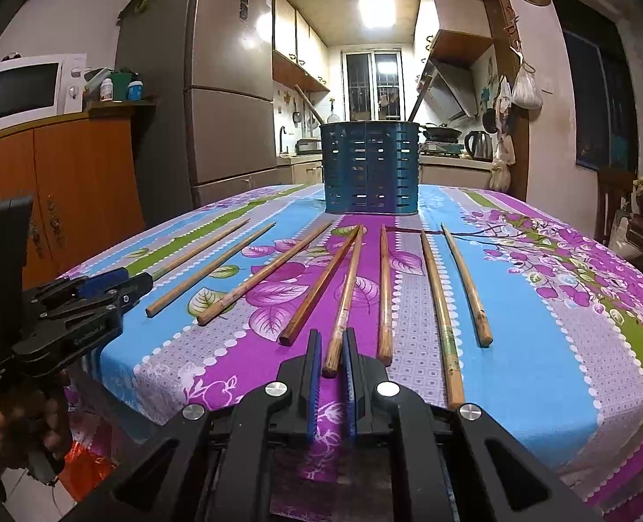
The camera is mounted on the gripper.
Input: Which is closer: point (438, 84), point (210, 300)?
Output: point (210, 300)
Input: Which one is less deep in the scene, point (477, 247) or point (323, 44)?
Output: point (477, 247)
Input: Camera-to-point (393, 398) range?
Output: ~7.2 cm
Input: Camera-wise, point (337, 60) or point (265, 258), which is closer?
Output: point (265, 258)
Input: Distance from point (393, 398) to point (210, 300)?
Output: ~15.5 cm
